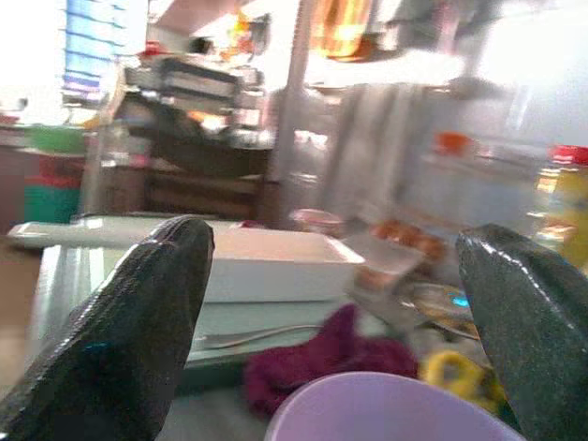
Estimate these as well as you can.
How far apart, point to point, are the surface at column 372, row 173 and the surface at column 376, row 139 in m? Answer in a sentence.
Between the surface at column 372, row 173 and the surface at column 376, row 139, the distance is 0.086m.
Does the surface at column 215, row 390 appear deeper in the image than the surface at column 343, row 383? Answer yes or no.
Yes.
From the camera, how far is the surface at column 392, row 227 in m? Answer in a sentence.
The scene depth at the surface at column 392, row 227 is 0.712m.
